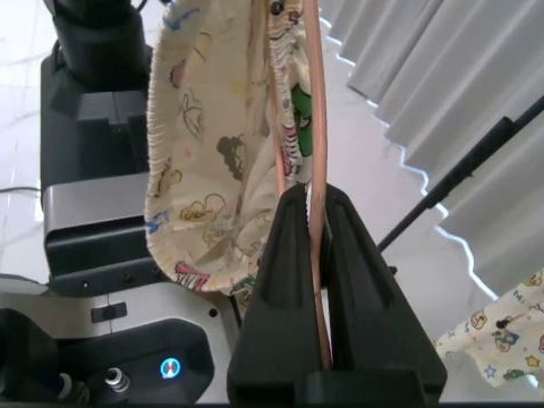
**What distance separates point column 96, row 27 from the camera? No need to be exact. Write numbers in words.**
thirty-seven centimetres

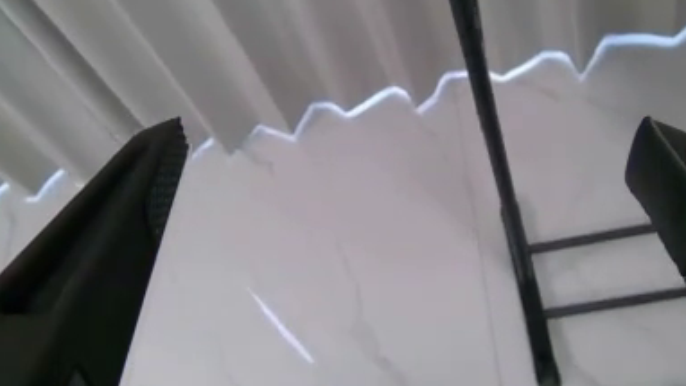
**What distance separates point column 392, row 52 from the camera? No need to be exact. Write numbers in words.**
one hundred forty-four centimetres

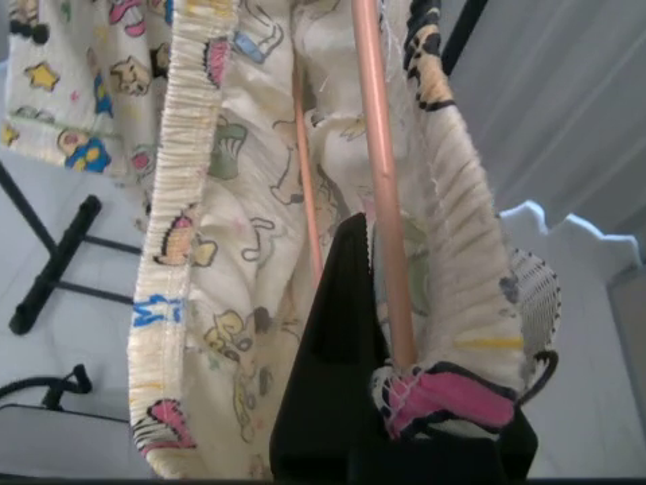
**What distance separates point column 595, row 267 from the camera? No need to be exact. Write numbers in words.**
one hundred forty-eight centimetres

